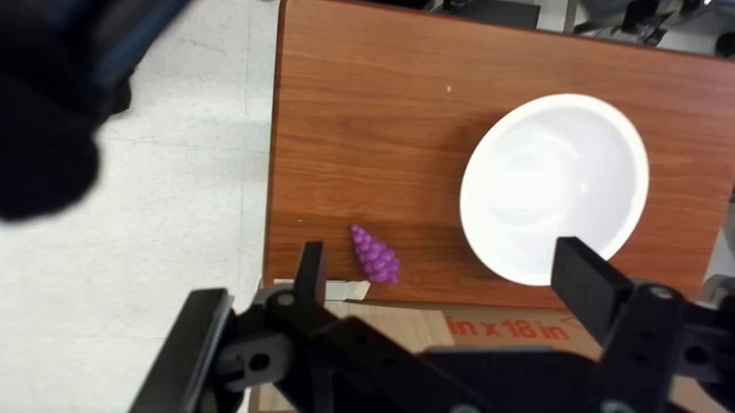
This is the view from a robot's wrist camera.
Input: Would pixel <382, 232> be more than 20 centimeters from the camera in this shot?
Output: yes
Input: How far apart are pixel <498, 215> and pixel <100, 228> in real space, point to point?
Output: Around 112.7 centimeters, point to point.
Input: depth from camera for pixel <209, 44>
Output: 110.6 centimeters from the camera.
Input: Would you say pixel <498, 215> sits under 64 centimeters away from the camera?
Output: yes
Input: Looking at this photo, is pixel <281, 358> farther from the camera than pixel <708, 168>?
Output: no
